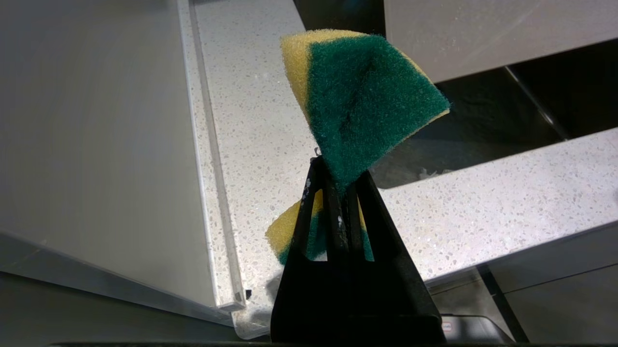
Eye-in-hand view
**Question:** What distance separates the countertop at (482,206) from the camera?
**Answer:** 13.8 in

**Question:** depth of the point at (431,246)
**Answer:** 12.9 in

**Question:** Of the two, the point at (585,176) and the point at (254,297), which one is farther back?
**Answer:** the point at (585,176)

